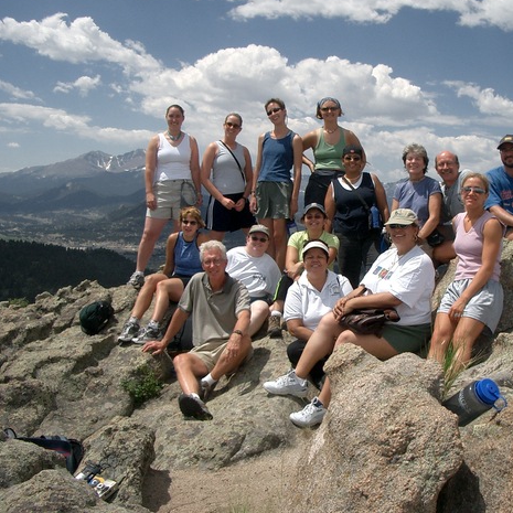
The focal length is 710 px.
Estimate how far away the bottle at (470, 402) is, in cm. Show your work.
Opposite edges: (446, 408), (497, 383)
Physical size ≈ 16.5 cm
Size in pixels = √((497 − 446)² + (408 − 383)²) = 57 px
Distance = focal length × physical size ÷ size in pixels = 710 × 16.5 ÷ 57 = 205.5 cm
